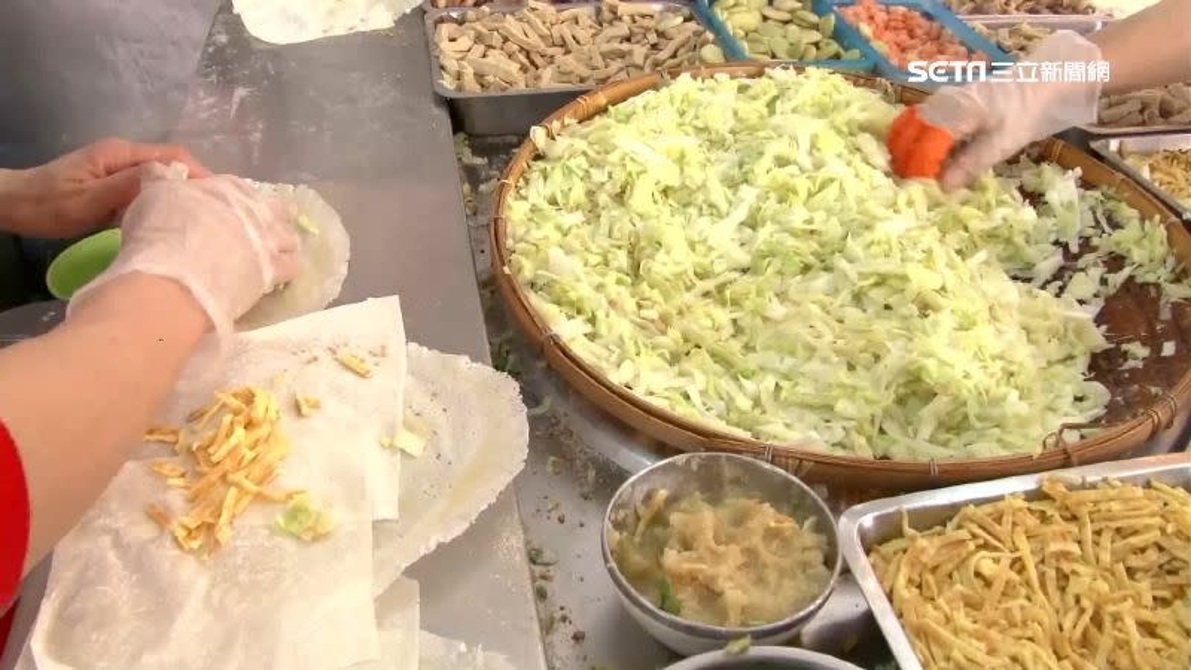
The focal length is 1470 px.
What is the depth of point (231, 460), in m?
0.982
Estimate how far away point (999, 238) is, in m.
1.326
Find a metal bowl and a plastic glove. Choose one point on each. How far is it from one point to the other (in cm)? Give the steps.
Metal bowl: at (713, 489), depth ≈ 100.9 cm
Plastic glove: at (207, 241), depth ≈ 107.1 cm
Difference across the image ≈ 40.4 cm
Depth difference = 107.1 - 100.9 = 6.2 cm
Straight-line distance = √(difference across the image² + depth difference²) = √(40.4² + 6.2²) = 40.9 cm
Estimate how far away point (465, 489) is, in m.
1.020
